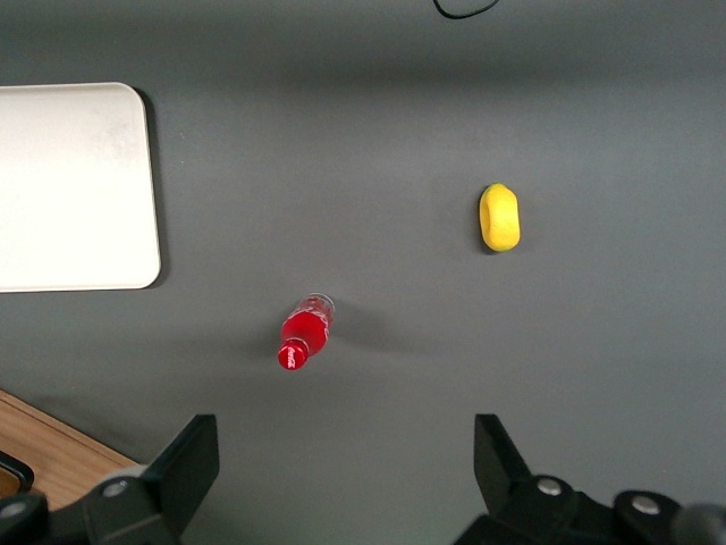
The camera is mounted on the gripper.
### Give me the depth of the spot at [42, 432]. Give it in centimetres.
60.9 cm

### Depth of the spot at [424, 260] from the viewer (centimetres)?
60.1 cm

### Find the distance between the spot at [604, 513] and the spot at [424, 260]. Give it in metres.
0.511 m

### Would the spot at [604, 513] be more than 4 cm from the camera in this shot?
Yes

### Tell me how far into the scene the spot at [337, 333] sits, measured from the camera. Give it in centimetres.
61.7 cm

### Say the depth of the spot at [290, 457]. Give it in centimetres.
64.6 cm

